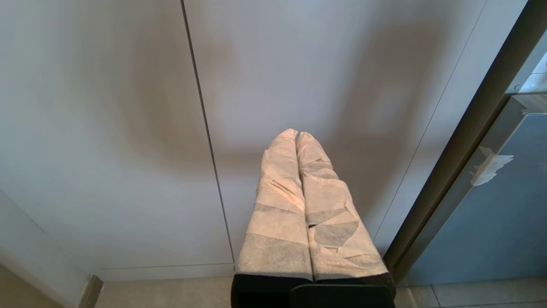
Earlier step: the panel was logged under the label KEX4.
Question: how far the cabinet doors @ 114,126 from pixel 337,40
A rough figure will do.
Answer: Just about 17 inches.

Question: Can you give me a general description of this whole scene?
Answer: A gripper with two wrapped fingers points toward large, smooth white panels with a thin dark seam between them. Soft shadows fall across the panels, and a beige floor shows along the bottom. On the right there is a dark vertical strip and a grey-blue panel with a torn whitish patch on it.

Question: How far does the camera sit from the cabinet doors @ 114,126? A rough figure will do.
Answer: Close to 21 inches.

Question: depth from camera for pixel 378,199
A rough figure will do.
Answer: The depth is 32 inches.

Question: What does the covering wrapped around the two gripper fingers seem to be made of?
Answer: Beige tape

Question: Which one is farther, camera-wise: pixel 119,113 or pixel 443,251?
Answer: Pixel 443,251 is more distant.

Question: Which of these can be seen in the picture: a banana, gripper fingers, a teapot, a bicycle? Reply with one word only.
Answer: Fingers

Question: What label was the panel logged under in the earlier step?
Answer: KEX4

